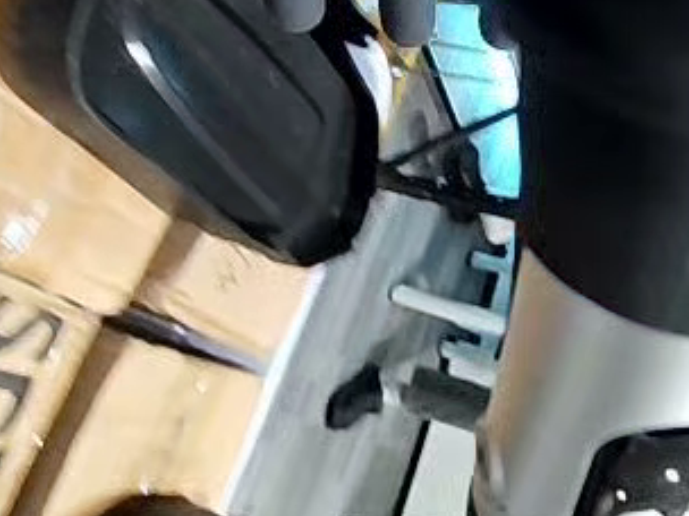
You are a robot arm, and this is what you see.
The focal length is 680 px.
[INFO] point (526, 286) or point (570, 59) farther away: point (526, 286)
[INFO] point (526, 286) ↔ point (545, 304) distance: 0.2 inches
[INFO] true distance point (547, 87) to point (628, 268): 0.9 inches
